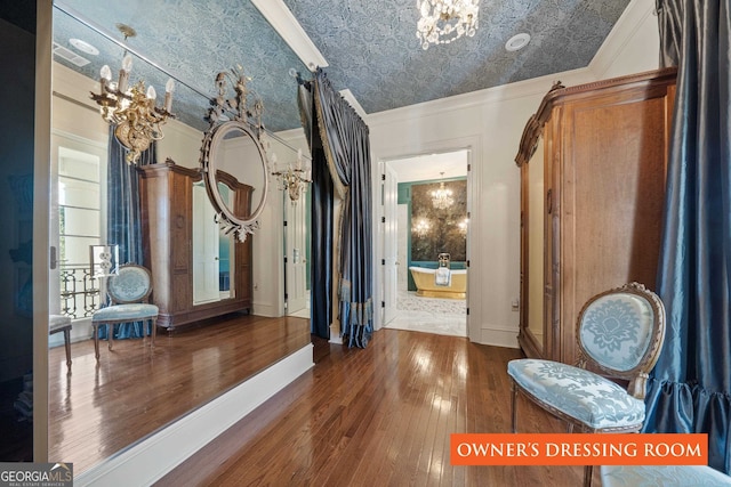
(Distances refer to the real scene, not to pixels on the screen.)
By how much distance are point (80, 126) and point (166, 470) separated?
165 cm

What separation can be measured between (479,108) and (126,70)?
324 cm

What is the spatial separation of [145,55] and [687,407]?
330cm

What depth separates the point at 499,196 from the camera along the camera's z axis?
2.98 m

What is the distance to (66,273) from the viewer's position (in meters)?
1.03

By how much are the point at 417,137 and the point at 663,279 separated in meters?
2.73

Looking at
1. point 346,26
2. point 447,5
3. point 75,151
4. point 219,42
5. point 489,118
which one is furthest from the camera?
point 489,118

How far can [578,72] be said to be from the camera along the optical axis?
2.63 meters

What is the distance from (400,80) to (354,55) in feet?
2.03

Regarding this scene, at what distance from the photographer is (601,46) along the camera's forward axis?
229 centimetres

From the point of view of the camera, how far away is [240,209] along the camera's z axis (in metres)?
1.87

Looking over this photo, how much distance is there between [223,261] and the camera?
1.96m

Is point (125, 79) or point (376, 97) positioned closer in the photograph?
point (125, 79)

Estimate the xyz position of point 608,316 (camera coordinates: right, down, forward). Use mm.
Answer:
(1315, 396, 1357)

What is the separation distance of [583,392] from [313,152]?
9.63 feet

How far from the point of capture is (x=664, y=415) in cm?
133

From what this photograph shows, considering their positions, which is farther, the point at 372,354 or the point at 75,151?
the point at 372,354

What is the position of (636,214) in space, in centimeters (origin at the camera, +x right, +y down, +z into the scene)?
(165, -17, 152)

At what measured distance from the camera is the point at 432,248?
701cm

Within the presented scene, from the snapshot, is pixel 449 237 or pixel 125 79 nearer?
pixel 125 79

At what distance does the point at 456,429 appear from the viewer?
5.12 feet

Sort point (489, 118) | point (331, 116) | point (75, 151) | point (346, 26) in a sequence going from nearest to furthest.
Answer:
point (75, 151)
point (346, 26)
point (331, 116)
point (489, 118)

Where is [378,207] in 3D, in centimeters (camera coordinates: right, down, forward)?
(19, -52, 359)
